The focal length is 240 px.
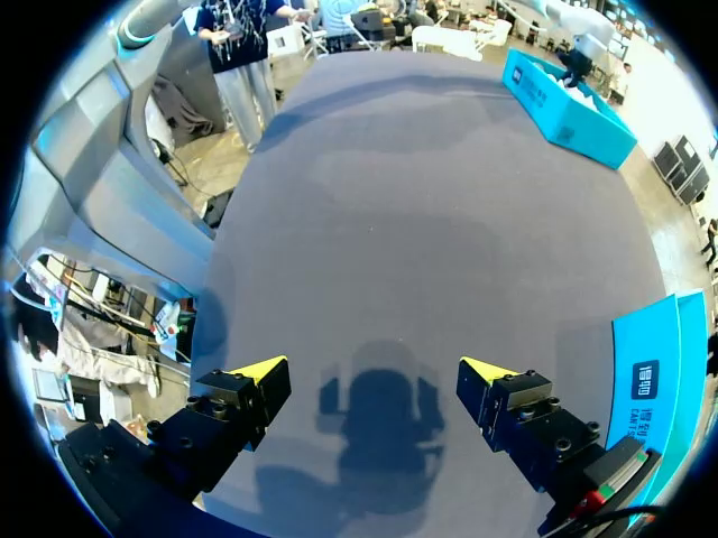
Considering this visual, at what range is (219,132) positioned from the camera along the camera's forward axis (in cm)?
176.4

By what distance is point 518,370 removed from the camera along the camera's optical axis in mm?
226

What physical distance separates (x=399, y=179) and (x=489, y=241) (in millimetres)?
157

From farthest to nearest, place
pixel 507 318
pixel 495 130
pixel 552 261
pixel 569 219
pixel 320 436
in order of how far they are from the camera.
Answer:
pixel 495 130
pixel 569 219
pixel 552 261
pixel 507 318
pixel 320 436

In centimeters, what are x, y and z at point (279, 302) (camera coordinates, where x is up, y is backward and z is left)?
(-3.2, -27.4, 11.7)

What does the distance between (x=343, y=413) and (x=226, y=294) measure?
22.0cm

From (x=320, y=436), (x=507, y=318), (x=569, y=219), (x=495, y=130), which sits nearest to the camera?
(x=320, y=436)

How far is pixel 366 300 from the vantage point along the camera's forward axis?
0.268m

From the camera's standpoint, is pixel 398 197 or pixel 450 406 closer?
pixel 450 406

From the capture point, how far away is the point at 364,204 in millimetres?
317

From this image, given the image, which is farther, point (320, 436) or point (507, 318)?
point (507, 318)

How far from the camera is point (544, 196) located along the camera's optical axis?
12.24 inches

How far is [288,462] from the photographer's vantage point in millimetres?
201

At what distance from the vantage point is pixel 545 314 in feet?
0.806

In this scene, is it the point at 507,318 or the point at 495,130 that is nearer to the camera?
the point at 507,318

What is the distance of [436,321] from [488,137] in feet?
1.227

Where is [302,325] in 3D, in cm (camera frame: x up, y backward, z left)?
(-5.8, -26.2, 8.4)

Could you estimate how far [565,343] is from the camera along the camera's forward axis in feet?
0.751

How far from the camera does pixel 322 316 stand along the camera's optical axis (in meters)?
0.265

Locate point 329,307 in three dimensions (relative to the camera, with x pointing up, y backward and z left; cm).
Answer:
(-3.7, -26.8, 5.3)

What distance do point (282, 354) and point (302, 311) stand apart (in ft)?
0.191

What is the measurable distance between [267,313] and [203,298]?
120mm

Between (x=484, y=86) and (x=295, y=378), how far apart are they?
2.650ft
